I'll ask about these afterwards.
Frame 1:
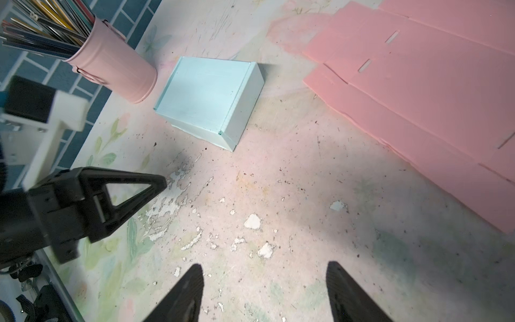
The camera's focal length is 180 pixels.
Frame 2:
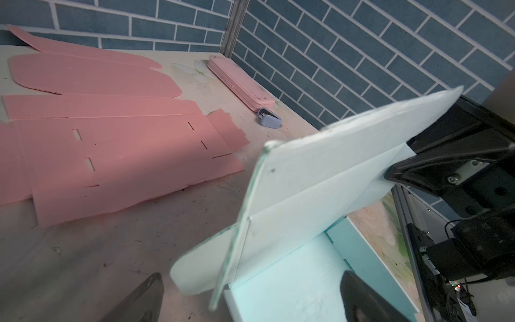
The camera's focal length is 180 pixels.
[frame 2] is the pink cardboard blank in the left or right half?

left

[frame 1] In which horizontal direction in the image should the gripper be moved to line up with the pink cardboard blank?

right

